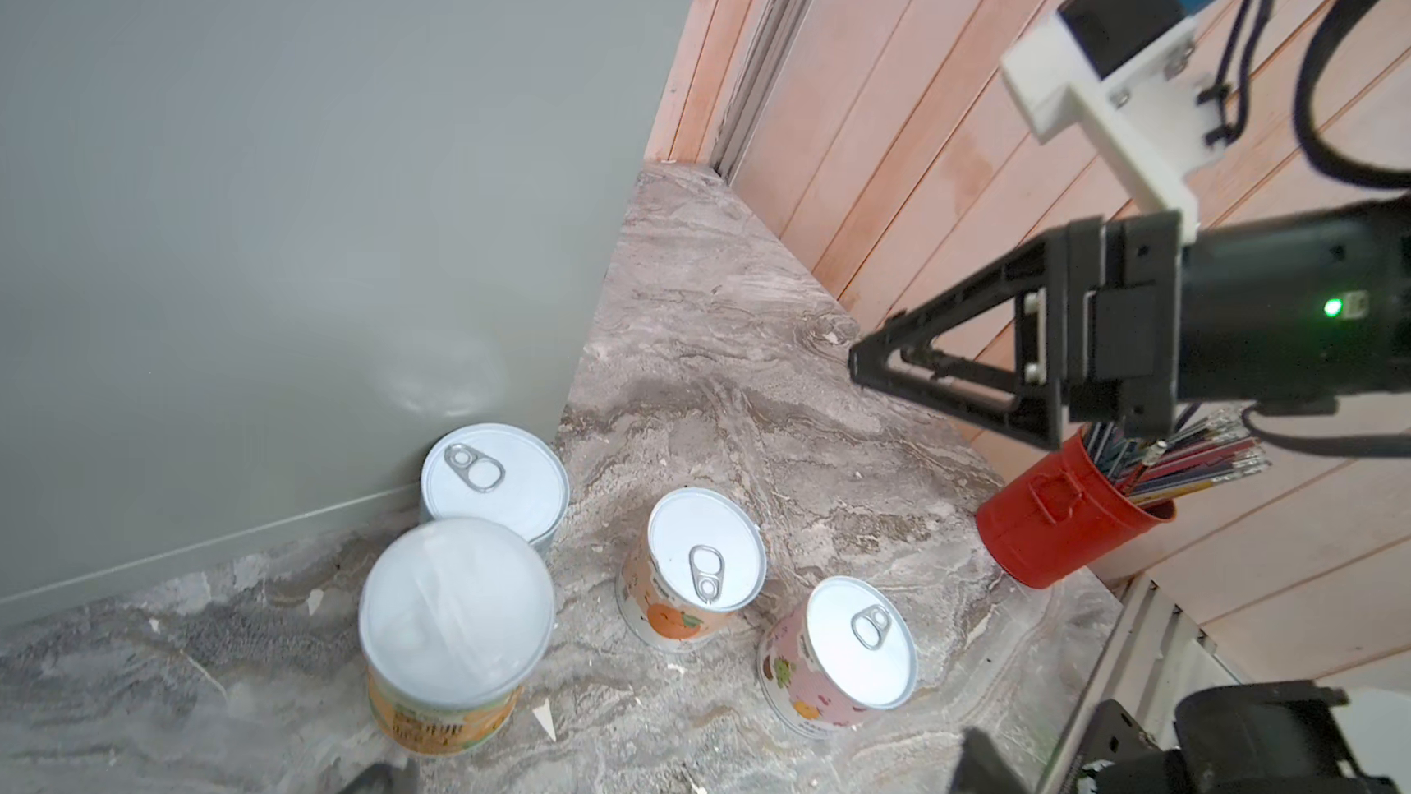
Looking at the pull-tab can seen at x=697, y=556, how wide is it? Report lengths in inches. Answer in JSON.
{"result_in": 2.7}

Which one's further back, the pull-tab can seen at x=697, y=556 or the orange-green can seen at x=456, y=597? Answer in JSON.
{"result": "pull-tab can"}

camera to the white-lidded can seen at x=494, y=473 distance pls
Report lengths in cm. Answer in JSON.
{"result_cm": 29.7}

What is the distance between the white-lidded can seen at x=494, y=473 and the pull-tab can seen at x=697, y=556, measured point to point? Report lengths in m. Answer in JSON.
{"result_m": 0.120}

